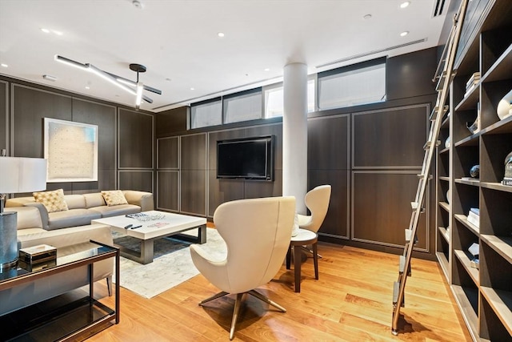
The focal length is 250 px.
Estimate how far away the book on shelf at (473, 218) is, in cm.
198.6
